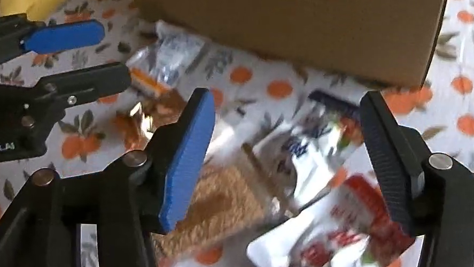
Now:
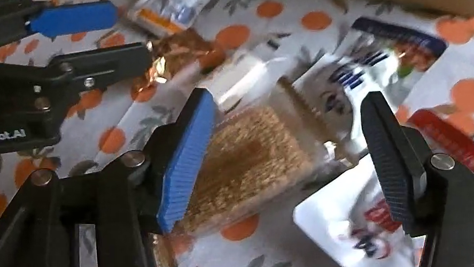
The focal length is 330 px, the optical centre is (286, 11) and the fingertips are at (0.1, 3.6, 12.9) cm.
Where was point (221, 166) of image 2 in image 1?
[195, 211]
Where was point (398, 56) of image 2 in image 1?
[340, 130]
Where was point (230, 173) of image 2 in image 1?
[201, 216]
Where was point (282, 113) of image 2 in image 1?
[244, 170]
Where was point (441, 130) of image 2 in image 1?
[368, 193]
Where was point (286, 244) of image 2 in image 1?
out of view
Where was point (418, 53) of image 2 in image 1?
[357, 128]
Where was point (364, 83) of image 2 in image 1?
[307, 153]
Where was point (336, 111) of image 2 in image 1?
[284, 173]
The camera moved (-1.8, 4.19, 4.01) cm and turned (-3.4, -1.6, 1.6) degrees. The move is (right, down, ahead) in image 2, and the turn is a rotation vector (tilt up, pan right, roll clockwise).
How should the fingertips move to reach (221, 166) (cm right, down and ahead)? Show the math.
Match in image 1: (195, 211)
Lens distortion: too large to triangulate
Depth ≈ 14.0 cm
Right of the camera ≈ -3.1 cm
Down from the camera ≈ 7.3 cm
Offset = (right, down, depth) - fingertips = (-3.1, 7.3, 14.0) - (0.1, 3.6, 12.9) = (-3.2, 3.7, 1.1) cm
Between the fingers? no
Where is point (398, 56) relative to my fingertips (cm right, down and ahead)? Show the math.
Match in image 1: (340, 130)
Lens distortion: too large to triangulate
Depth ≈ 17.9 cm
Right of the camera ≈ 6.4 cm
Down from the camera ≈ 2.5 cm
Offset = (right, down, depth) - fingertips = (6.4, 2.5, 17.9) - (0.1, 3.6, 12.9) = (6.3, -1.1, 5.0) cm
Between the fingers? no
